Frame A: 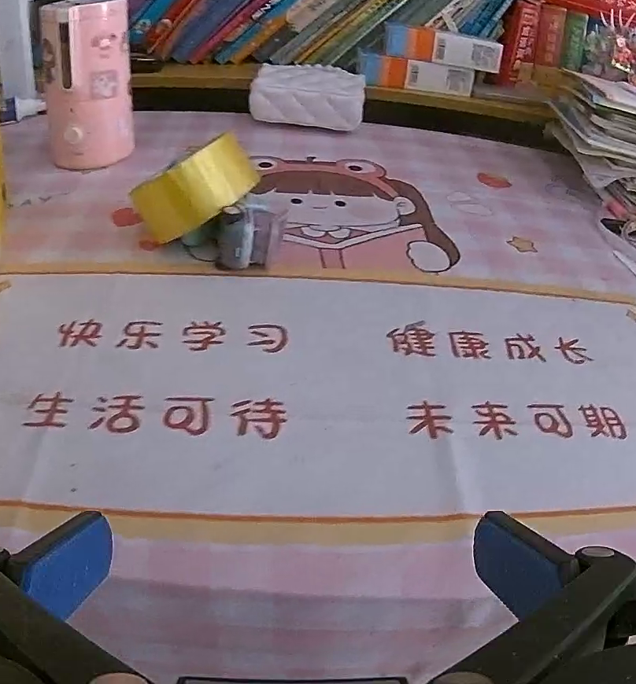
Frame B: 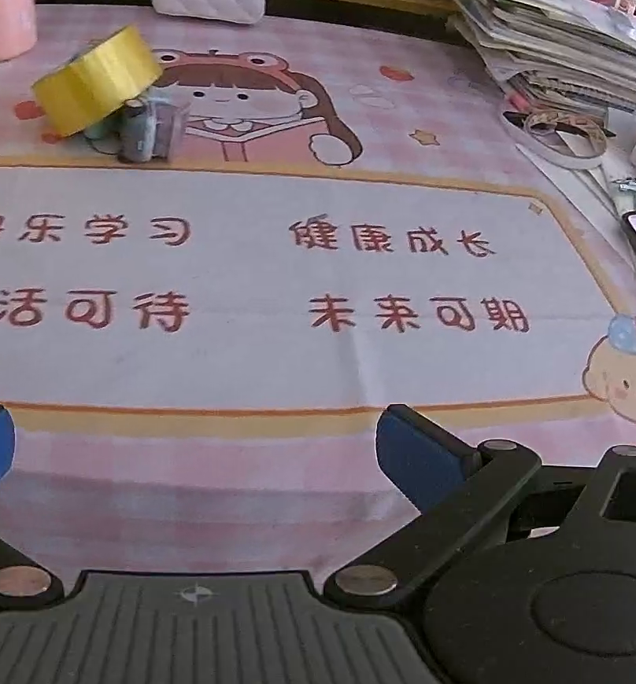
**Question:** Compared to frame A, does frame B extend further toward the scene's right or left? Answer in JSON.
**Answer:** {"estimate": "right"}

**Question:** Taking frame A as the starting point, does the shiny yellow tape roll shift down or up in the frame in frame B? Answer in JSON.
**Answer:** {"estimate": "up"}

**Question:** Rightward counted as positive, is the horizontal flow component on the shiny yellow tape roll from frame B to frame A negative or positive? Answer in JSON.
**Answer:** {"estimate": "positive"}

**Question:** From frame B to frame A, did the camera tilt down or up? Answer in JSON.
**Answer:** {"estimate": "up"}

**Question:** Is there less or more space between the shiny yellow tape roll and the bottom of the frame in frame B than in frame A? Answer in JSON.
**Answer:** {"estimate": "more"}

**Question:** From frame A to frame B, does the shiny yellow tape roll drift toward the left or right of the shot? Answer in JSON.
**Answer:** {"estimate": "left"}

